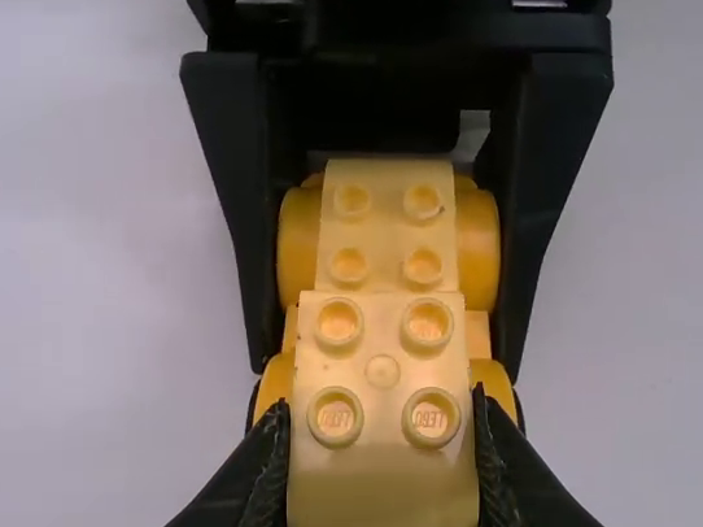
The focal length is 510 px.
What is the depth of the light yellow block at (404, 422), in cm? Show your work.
Real span ≈ 3.1 cm
Edges: (292, 422), (471, 422)
Span in pixels = 471 − 292 = 179 px
Distance from the camera = focal length × real span / span in pixels = 510 × 3.1 / 179 = 8.8 cm
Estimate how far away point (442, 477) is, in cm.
8.3
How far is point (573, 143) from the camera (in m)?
0.11
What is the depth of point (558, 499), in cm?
6.0
